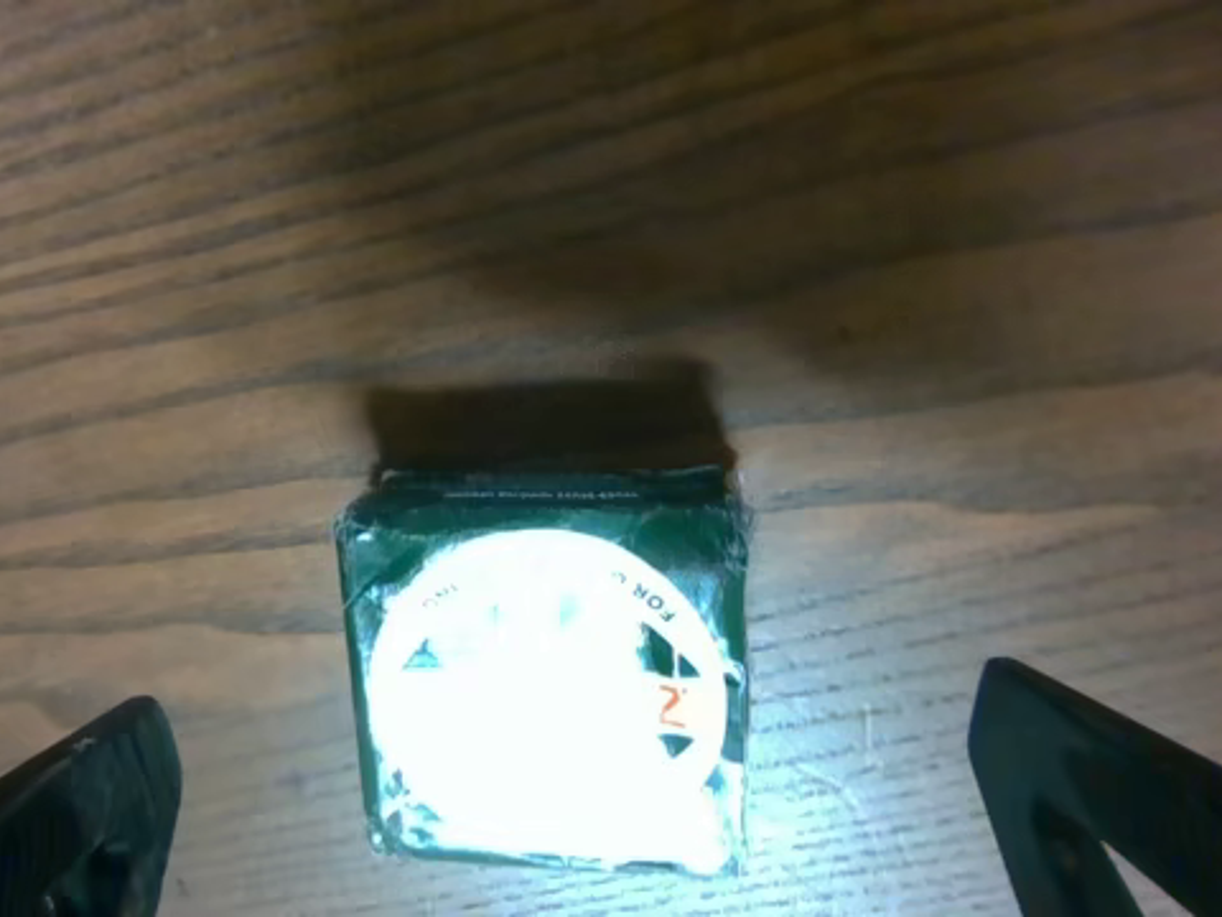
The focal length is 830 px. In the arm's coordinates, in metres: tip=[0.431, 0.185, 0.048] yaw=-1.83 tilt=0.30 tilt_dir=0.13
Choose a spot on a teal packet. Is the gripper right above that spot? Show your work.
Teal packet: pixel (546, 627)
Spot straight below the gripper: (575, 658)
Offset right in the image ≈ -0.004 m
Offset up in the image ≈ 0.005 m
Image right, in the arm's axes = (cos(yaw), sin(yaw)) = (cos(-1.83), sin(-1.83)) = (-0.256, -0.967)
Image up, in the arm's axes = (-sin(yaw), cos(yaw)) = (0.967, -0.256)
Move = offset right × image right + offset up × image up = -0.004 × (-0.256, -0.967) + 0.005 × (0.967, -0.256) = (0.006, 0.003) m
New position = tip + move = (0.431, 0.185) + (0.006, 0.003) = (0.437, 0.188) m
Length of the move = √(0.006² + 0.003²) = 0.007 m
Lined up (within 0.02 m)? 0.007 < 0.02, so yes
